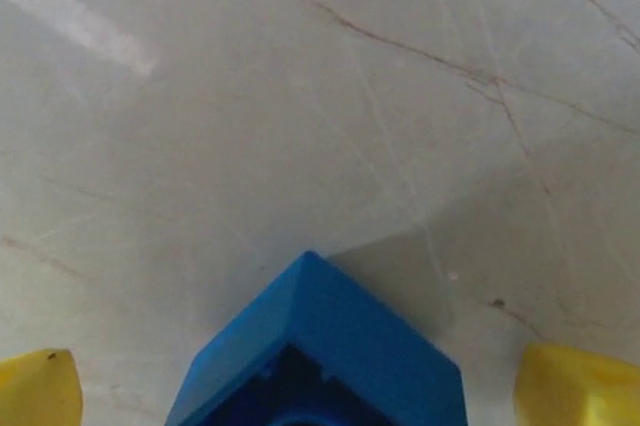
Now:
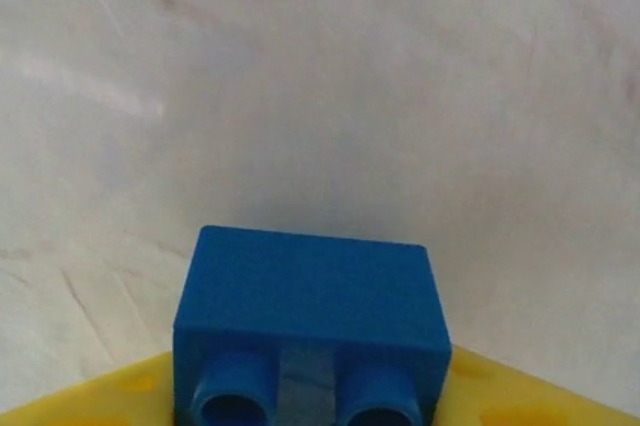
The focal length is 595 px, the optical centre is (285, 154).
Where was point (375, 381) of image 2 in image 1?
moved
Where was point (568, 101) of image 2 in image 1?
out of view
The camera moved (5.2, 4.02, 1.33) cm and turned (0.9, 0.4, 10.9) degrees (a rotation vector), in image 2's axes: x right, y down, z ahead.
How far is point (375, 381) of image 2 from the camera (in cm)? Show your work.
Match in image 1: it moved, so can't triangulate
Estimated depth ~ 6.7 cm
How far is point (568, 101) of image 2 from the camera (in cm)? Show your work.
Match in image 1: out of view, so can't triangulate
Estimated depth ~ 8.0 cm
